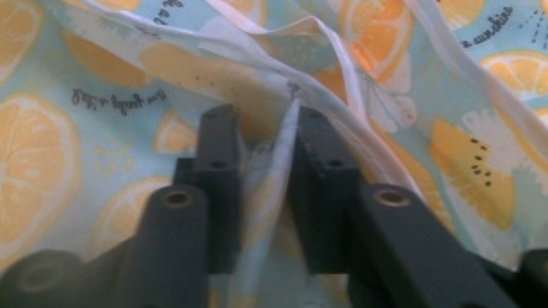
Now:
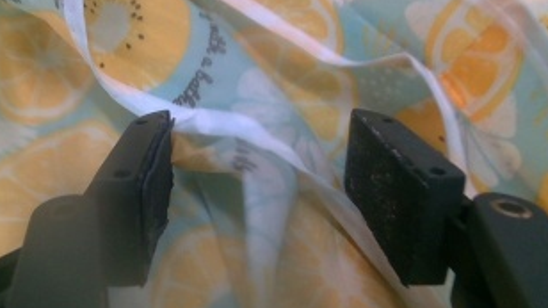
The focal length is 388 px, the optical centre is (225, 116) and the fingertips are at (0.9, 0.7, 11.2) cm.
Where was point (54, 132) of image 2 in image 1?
out of view
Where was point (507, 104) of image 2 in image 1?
[404, 62]
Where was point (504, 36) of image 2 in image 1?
[400, 4]
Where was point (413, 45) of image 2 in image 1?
[329, 17]
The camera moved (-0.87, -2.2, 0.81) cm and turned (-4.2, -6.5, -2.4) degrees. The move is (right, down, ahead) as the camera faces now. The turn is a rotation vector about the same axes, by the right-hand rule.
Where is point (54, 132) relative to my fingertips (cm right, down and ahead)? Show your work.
In image 1: out of view, so can't triangulate
Depth: about 11.7 cm
Right of the camera = (x - centre x) * depth / focal length = (54 - 225) * 11.7 / 388 = -5.2 cm
Down from the camera = (y - centre y) * depth / focal length = (132 - 116) * 11.7 / 388 = 0.5 cm
From the fingertips = (right, down, depth) - fingertips = (-5.2, 0.5, 11.7) - (0.9, 0.7, 11.2) = (-6.1, -0.2, 0.5) cm
Between the fingers? no
